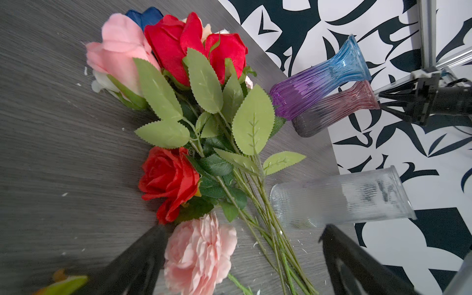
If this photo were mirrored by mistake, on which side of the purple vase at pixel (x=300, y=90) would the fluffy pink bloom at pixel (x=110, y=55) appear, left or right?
Right

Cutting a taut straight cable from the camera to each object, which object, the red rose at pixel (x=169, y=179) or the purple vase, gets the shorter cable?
The red rose

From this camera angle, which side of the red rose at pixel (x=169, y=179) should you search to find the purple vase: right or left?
Right

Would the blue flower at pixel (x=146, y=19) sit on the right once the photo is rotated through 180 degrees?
Yes

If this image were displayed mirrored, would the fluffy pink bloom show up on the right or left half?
Right

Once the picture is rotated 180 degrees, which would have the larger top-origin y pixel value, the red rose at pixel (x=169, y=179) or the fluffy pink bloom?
The fluffy pink bloom

